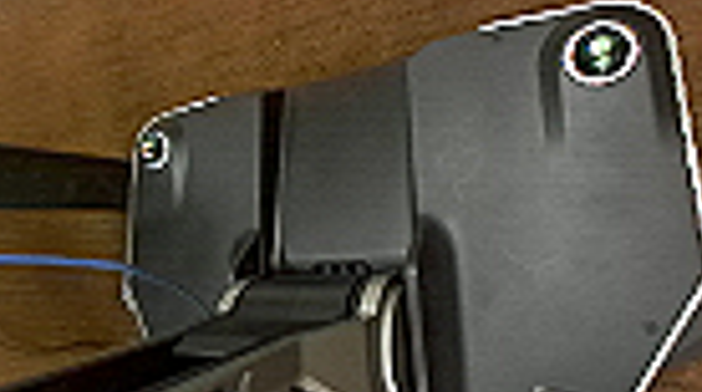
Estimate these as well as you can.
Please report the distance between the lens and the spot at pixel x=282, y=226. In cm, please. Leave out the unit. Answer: 56
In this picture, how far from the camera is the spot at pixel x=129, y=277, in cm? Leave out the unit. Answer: 61
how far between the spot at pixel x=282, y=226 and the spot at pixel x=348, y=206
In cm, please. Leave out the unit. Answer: 9
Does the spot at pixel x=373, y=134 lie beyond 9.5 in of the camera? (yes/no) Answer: Yes.
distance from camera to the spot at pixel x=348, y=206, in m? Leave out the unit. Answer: 0.53
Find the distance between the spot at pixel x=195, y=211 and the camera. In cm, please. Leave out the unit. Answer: 59
